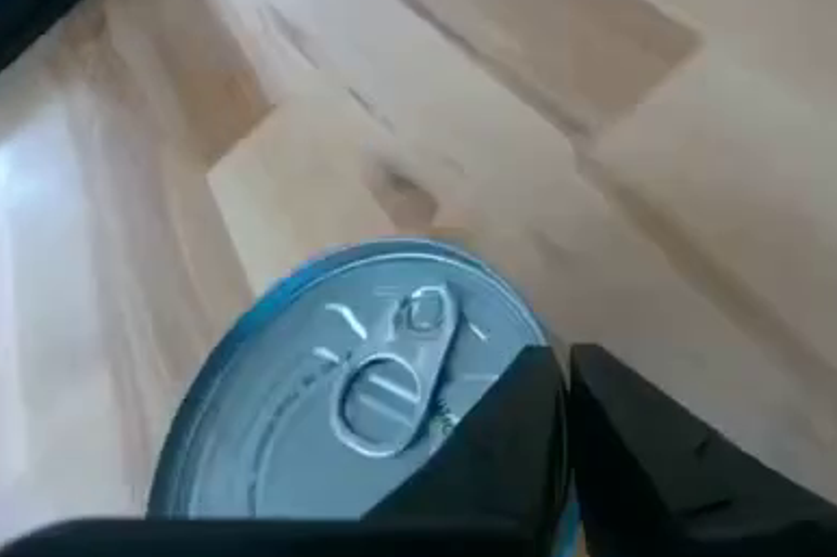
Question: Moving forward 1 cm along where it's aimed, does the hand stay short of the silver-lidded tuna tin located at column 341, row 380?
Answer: Yes.

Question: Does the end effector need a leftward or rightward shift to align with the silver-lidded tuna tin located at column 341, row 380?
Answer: Left.

